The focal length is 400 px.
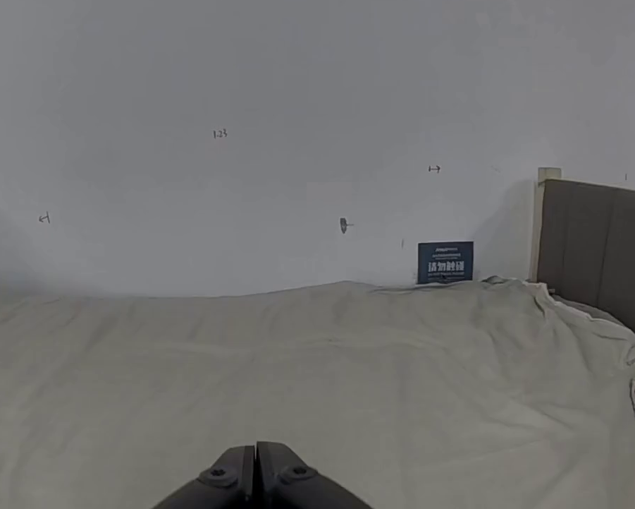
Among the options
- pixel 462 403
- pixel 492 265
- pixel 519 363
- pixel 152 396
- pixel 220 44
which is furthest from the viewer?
pixel 492 265

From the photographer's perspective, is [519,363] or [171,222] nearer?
[519,363]

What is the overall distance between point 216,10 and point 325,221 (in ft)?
2.293

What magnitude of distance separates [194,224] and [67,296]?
1.602 feet

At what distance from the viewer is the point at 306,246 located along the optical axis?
3.806ft

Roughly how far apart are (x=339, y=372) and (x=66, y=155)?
3.489 feet

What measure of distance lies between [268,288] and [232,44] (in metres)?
0.723

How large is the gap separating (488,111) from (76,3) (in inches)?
52.12

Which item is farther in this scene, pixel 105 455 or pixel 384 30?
pixel 384 30

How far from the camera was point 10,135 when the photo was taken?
1051mm

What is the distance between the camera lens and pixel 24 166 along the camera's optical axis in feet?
3.535

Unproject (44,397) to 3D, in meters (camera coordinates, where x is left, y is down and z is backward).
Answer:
(0.459, 0.242, -0.542)

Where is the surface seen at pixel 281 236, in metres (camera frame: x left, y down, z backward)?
(0.103, -0.053, -1.152)

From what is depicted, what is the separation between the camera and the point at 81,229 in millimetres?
1130

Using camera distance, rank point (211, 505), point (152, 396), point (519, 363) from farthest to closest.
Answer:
point (519, 363) > point (152, 396) > point (211, 505)

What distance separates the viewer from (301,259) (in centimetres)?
116.8

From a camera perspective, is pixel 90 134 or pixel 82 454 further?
pixel 90 134

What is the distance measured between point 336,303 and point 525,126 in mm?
791

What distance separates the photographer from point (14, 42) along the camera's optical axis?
3.199 ft

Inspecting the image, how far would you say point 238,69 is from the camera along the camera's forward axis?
3.433 feet

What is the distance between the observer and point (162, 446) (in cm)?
46.5

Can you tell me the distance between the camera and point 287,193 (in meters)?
1.128

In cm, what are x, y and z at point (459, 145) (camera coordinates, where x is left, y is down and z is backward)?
(-42.1, -31.6, -111.1)
